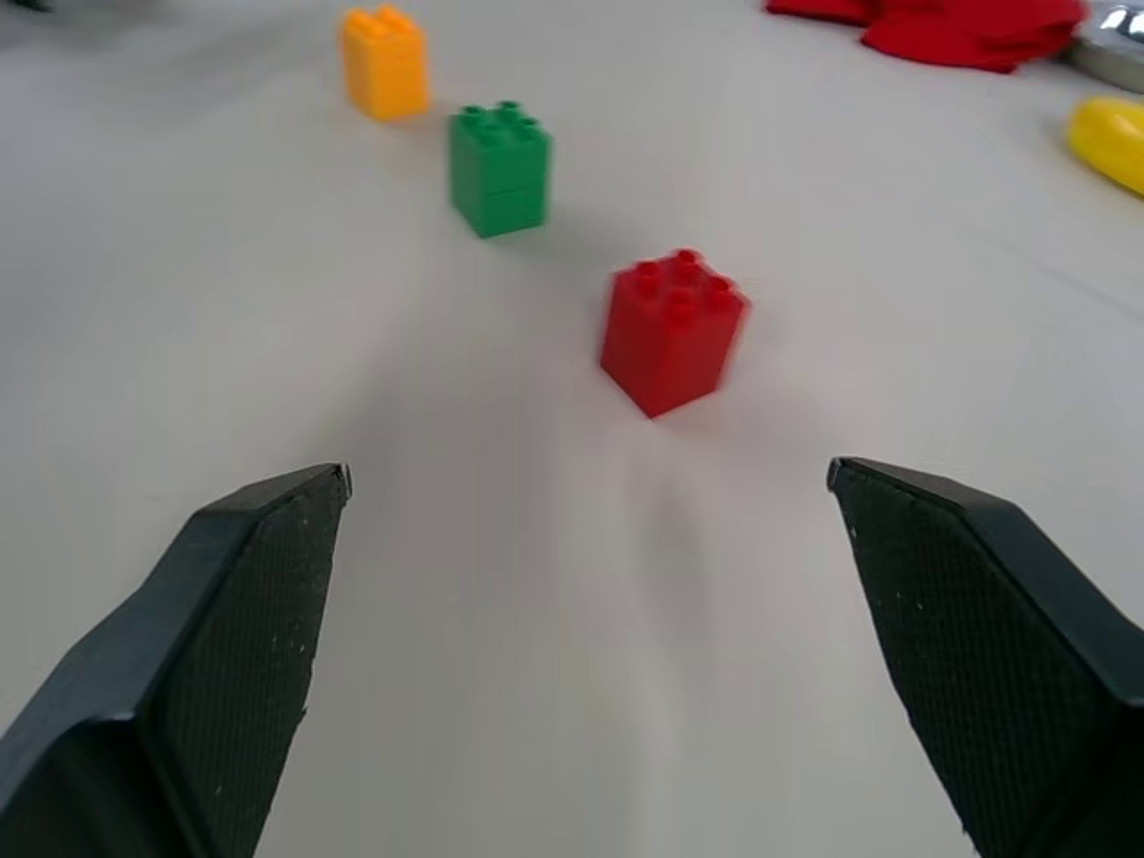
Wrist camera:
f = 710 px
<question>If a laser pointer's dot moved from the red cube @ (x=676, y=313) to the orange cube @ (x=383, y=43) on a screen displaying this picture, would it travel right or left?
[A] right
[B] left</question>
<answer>[B] left</answer>
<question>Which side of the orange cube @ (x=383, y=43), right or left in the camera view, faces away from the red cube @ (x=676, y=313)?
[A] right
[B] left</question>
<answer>[B] left</answer>
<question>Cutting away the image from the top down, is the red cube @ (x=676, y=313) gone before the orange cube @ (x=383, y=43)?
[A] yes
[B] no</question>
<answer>[B] no</answer>
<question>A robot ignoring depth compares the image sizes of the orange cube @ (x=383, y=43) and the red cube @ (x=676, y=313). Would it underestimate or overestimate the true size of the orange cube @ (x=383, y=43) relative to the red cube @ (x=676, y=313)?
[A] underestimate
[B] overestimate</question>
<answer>[A] underestimate</answer>
